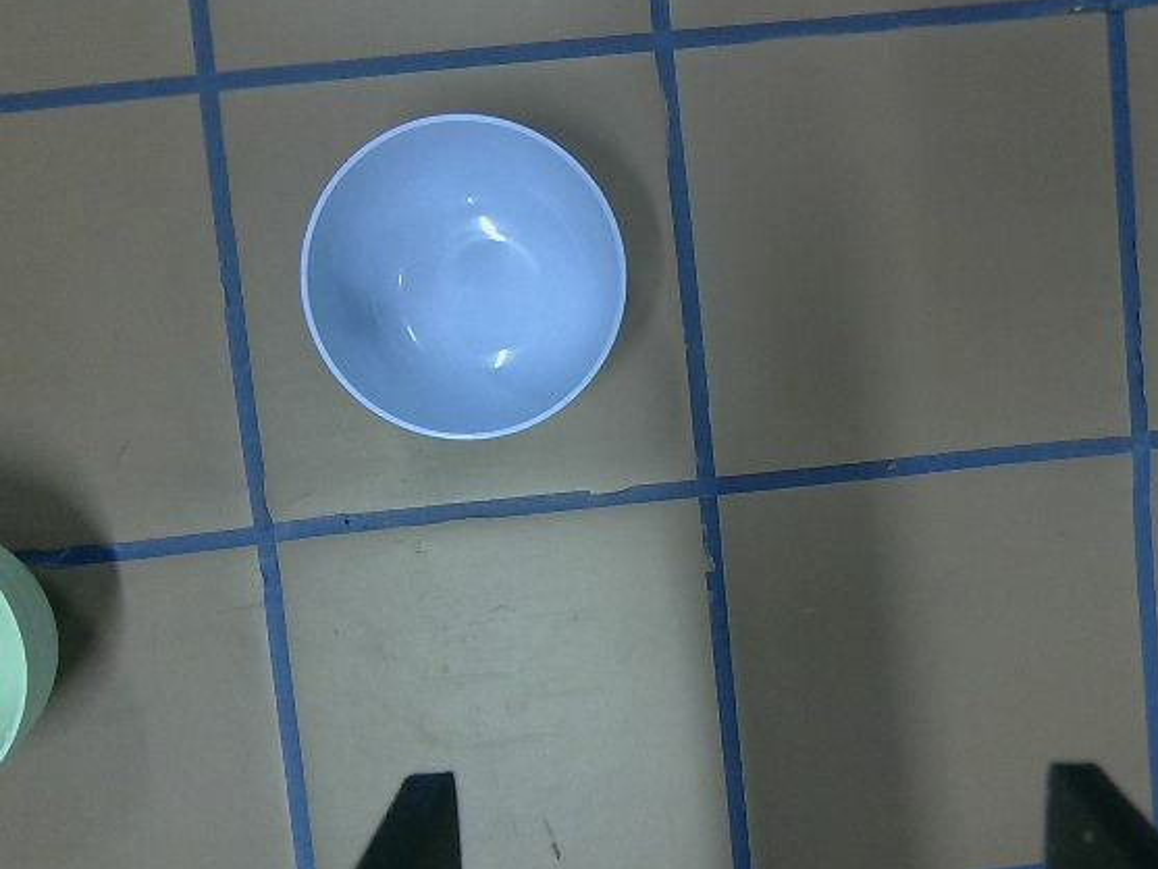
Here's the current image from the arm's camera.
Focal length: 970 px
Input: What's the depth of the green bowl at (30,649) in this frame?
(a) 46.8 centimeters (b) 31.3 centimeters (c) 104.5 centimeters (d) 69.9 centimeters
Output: a
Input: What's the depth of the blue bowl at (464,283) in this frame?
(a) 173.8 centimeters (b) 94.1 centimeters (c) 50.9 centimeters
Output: c
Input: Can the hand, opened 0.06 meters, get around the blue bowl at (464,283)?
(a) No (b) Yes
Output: a
